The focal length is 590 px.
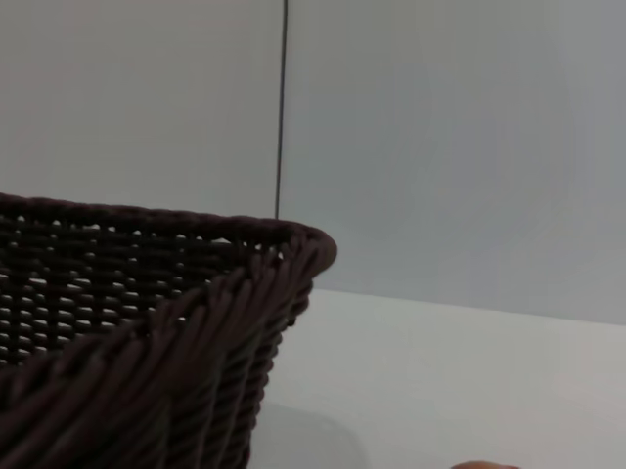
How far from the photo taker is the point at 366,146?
0.49 m

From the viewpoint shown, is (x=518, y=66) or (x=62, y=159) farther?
(x=62, y=159)

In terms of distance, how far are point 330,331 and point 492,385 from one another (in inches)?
5.26

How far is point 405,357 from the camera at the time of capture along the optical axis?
445 millimetres

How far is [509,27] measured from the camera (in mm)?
445

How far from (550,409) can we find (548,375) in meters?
0.05

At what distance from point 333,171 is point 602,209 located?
0.702ft

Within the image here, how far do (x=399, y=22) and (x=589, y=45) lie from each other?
0.456 ft

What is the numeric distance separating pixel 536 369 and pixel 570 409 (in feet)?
0.17

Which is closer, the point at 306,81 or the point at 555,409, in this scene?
the point at 555,409

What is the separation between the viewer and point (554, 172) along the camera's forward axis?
0.46m

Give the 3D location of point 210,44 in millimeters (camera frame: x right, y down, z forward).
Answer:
(-93, -164, 510)

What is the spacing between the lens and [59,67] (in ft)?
1.82

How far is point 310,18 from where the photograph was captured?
0.48m

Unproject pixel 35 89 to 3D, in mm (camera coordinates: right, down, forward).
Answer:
(-269, -139, 567)

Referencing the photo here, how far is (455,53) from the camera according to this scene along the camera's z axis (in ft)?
1.49

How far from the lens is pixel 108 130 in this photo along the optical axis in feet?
1.83

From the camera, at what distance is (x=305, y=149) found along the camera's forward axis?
50.9 centimetres

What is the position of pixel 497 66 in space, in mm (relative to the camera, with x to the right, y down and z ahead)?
(134, -128, 451)

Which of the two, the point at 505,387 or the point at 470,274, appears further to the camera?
the point at 470,274

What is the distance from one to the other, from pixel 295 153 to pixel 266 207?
60 millimetres
